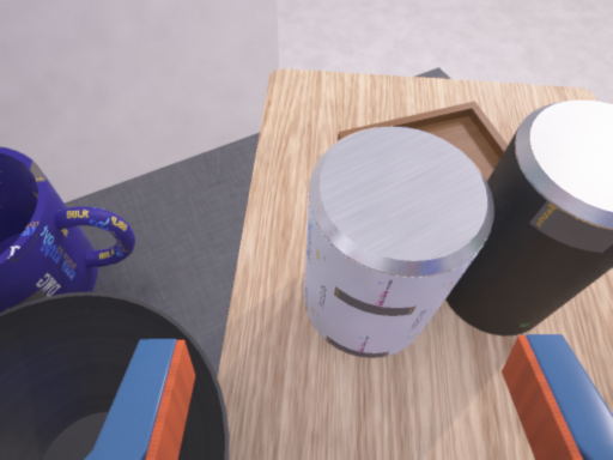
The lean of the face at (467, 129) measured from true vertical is 90 degrees.
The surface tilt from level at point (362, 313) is 90 degrees.
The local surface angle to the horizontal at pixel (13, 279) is 89 degrees.
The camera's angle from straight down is 32 degrees.
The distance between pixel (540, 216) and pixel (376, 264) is 0.068m.
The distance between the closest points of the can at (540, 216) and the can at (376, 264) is 0.008m.
